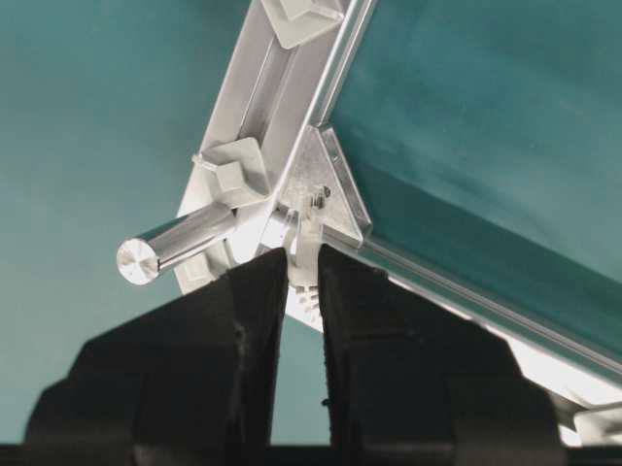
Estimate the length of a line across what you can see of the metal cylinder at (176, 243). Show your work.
Real span ≈ 1.1 cm
Edges: (166, 223), (184, 259)
Span in pixels = √((184 - 166)² + (259 - 223)²) = 40 px
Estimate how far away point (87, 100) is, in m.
0.247
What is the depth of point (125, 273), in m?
0.156
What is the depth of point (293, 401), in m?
0.248
